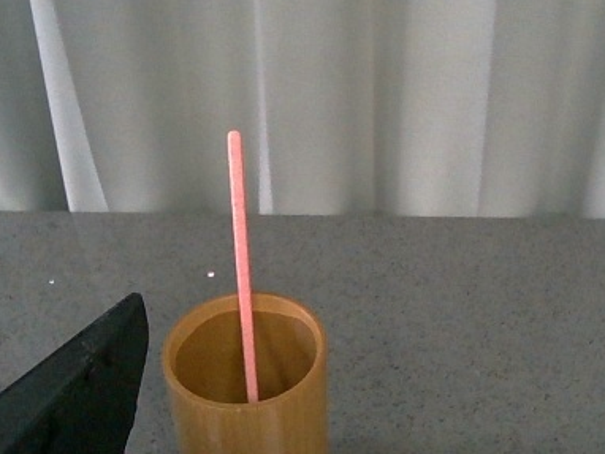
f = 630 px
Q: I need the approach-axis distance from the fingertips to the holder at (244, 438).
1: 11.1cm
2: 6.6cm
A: 1
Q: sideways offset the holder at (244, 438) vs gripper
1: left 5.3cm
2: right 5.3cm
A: 1
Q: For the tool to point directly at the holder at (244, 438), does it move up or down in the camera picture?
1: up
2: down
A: 2
